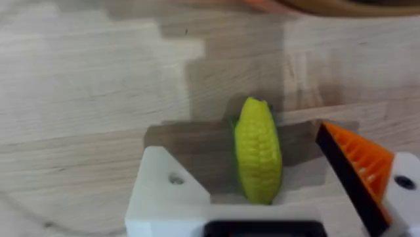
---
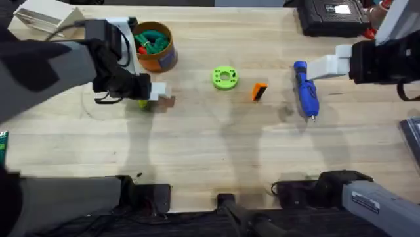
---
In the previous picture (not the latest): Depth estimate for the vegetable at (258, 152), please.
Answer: About 16.5 cm from the camera.
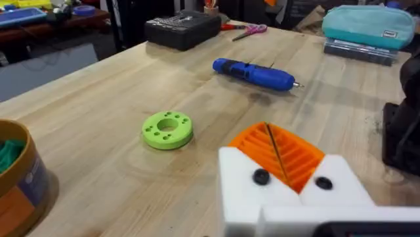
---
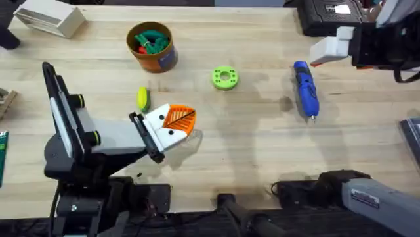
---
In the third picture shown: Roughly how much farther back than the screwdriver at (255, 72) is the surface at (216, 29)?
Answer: The surface at (216, 29) is farther by 29.0 cm.
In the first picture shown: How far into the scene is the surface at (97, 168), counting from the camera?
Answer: It's roughly 18.7 cm from the lens.
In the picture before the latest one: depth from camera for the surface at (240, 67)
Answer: It's 57.9 cm away.
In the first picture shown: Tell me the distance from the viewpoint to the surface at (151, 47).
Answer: About 16.5 cm from the camera.
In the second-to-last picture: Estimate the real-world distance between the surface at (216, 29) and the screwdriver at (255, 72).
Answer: That's roughly 36.8 cm.
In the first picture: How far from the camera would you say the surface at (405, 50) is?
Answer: Depth: 18.9 cm.
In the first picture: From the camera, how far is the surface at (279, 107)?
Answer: 19.0 cm from the camera.
